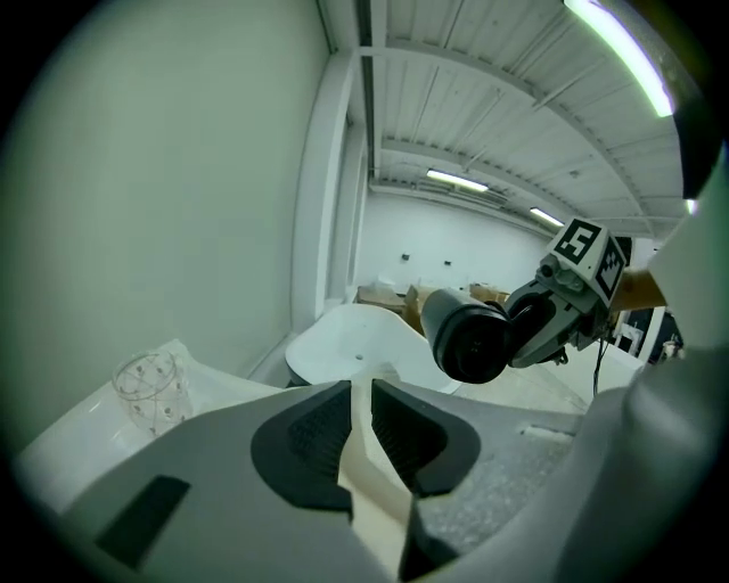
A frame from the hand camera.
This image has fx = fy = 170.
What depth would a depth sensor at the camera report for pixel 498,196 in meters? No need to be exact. about 3.0 m
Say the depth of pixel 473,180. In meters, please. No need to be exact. about 2.5 m
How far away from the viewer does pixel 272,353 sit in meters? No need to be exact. about 0.8 m
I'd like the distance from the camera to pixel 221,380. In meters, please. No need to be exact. about 0.2 m
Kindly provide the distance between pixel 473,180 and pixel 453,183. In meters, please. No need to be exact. about 0.8 m
